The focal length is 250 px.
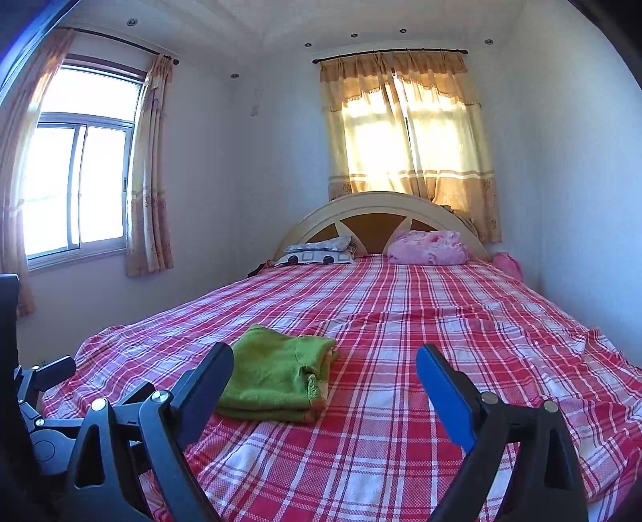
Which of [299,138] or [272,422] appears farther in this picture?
[299,138]

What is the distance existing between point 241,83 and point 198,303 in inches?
110.28

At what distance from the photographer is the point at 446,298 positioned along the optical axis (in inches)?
33.13

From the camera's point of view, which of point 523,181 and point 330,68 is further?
point 330,68

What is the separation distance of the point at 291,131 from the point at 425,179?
56.25 inches

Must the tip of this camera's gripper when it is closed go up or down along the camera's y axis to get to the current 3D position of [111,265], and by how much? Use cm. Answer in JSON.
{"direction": "up", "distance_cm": 12.2}

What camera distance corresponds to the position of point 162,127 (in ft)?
4.730

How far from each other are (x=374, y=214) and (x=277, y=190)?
3.401 feet

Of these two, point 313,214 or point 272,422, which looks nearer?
point 272,422

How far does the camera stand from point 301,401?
0.341m

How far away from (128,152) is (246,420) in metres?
2.087

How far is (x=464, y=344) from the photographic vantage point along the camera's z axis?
1.643ft

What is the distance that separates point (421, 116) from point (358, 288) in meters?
1.784

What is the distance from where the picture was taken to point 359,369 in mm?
477

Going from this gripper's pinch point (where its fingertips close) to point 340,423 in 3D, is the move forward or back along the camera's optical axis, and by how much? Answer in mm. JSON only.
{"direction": "forward", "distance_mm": 197}

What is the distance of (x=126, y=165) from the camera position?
1309 millimetres

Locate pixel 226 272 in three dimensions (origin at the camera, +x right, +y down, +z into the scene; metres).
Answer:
(-1.017, -0.050, 2.427)

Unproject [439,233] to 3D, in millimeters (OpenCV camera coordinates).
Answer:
(845, -324, 1654)

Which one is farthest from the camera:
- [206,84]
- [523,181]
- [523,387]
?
[206,84]

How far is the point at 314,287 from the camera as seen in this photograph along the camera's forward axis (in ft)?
3.894

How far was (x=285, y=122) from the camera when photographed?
221.1 centimetres

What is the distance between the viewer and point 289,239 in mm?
2400

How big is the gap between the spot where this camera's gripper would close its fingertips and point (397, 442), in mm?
258

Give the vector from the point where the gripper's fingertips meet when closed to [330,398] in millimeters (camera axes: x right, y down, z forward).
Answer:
(11, 172, 260)

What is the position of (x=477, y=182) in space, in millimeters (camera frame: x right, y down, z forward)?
(1295, -807, 1679)

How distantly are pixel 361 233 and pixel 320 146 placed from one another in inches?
37.72

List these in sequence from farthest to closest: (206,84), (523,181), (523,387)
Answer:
1. (206,84)
2. (523,181)
3. (523,387)
